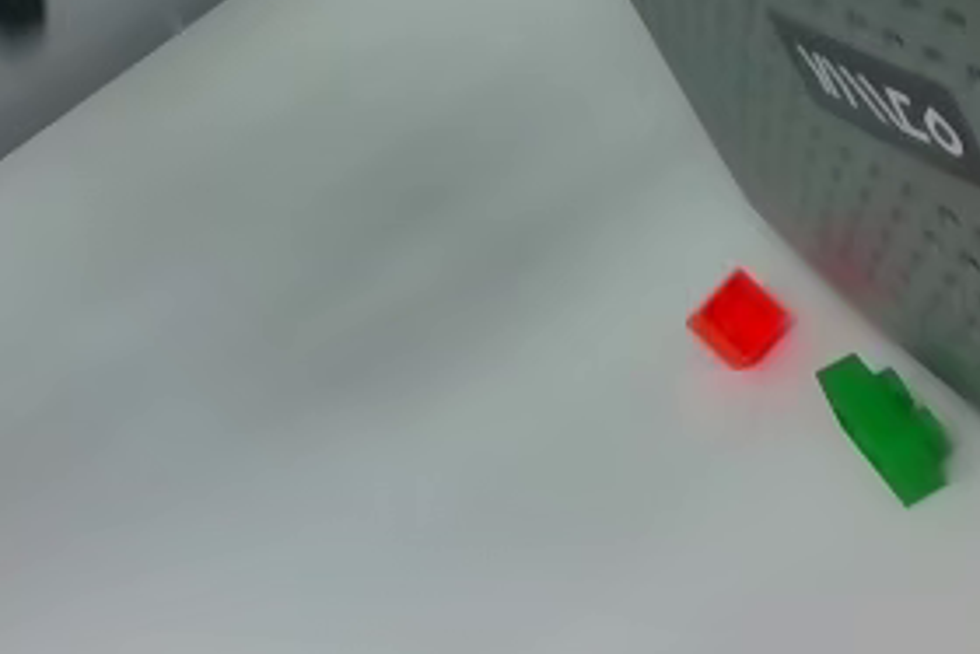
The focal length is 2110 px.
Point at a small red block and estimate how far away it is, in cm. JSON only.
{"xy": [740, 323], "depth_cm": 47.3}
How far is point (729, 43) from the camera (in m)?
0.41
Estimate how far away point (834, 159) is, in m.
0.39
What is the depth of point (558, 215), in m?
0.56
